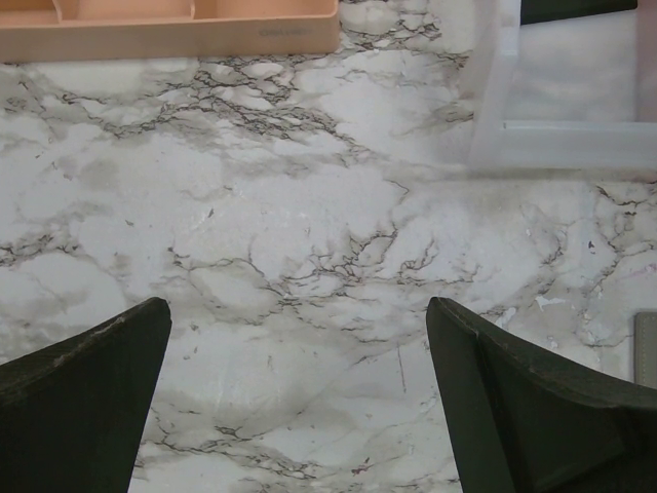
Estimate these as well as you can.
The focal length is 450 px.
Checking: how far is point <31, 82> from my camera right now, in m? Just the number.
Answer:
0.300
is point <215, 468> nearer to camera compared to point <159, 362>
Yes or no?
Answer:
no
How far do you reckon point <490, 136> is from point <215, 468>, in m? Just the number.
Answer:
0.261
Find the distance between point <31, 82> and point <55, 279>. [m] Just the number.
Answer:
0.136
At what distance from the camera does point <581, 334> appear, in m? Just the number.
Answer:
0.275
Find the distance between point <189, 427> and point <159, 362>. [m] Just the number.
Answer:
0.170
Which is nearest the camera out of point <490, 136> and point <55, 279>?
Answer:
point <490, 136>
